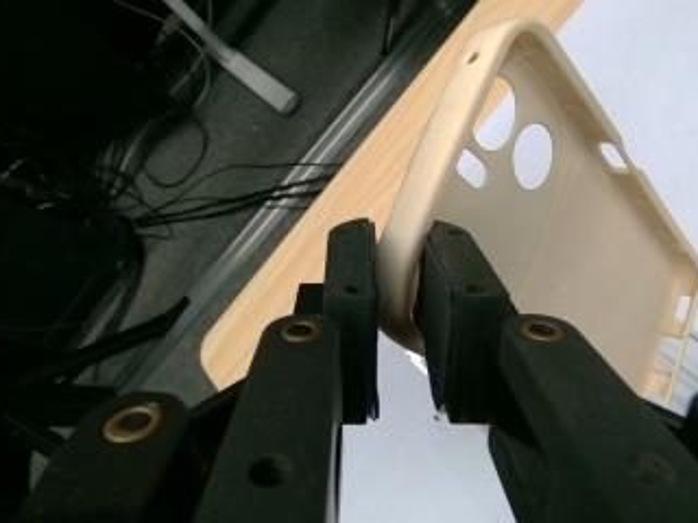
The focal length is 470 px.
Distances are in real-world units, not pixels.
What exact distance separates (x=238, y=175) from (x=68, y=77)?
1.792 feet

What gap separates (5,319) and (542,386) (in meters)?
1.527

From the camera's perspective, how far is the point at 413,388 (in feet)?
1.061

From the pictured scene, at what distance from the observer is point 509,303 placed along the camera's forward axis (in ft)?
0.261

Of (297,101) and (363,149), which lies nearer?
(363,149)

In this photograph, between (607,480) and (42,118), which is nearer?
(607,480)

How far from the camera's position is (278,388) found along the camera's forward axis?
0.207 ft

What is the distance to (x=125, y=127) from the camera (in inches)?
62.33

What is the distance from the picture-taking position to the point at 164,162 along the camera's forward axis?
1576 millimetres

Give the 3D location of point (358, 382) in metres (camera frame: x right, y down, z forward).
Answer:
(0.002, 0.022, 0.085)

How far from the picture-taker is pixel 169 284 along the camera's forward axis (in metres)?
1.402

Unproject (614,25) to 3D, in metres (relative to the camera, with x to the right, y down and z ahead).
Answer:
(0.196, -0.175, 0.339)

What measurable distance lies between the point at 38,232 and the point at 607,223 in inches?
55.54

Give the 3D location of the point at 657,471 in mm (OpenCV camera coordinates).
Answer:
(33, 22, 49)

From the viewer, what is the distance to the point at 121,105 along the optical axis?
4.928 ft

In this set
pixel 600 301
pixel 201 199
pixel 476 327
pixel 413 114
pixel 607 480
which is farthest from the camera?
pixel 201 199

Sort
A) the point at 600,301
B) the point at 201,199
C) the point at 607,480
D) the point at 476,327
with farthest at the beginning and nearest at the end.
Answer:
the point at 201,199
the point at 600,301
the point at 476,327
the point at 607,480

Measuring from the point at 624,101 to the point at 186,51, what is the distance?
171.1 centimetres

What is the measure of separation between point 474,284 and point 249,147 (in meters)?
1.414

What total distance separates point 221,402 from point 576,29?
0.394 meters

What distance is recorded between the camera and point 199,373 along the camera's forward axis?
124.7 cm

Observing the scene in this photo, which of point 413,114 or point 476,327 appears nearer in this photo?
point 476,327

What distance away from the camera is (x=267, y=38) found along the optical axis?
1.537m
